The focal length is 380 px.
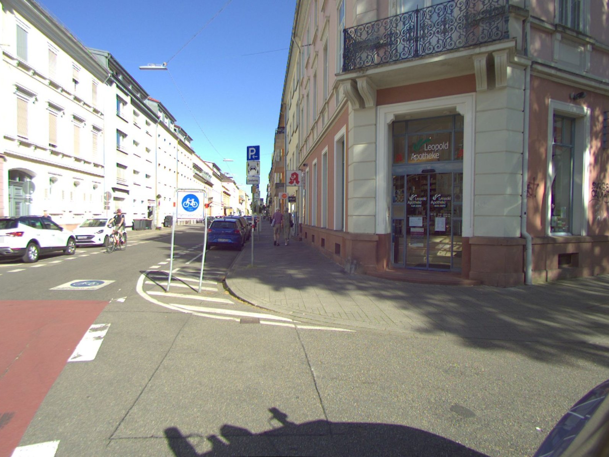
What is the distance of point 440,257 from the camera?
10853 mm

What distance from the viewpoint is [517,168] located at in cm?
760

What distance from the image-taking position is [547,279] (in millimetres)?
8200

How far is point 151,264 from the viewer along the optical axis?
11878 millimetres

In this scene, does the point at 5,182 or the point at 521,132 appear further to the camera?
the point at 5,182

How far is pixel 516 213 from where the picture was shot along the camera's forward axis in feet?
25.2

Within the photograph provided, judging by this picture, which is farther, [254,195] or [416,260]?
[254,195]

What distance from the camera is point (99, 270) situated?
33.2 feet

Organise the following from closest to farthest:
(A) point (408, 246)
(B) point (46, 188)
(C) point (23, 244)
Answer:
(A) point (408, 246) < (C) point (23, 244) < (B) point (46, 188)

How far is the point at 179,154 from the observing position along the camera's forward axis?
55.1 m

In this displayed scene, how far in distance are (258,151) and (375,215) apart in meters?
4.02

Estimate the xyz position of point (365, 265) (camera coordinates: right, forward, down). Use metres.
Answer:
(1.39, 8.80, 0.81)

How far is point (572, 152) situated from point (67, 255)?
52.9 feet

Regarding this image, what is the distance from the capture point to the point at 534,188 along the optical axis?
7998 mm

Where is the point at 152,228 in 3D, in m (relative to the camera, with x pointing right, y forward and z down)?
(-15.19, 36.62, 0.03)

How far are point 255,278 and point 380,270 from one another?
2.82 m

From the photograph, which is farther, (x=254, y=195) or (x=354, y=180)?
(x=254, y=195)

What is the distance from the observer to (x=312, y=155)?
680 inches

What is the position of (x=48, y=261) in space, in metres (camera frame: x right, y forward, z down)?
(-8.62, 12.15, 1.06)

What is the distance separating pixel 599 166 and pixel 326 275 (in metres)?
6.65

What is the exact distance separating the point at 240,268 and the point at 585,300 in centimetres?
742

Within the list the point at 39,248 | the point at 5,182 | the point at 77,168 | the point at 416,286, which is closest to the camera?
the point at 416,286

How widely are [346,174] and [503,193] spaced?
3813 mm
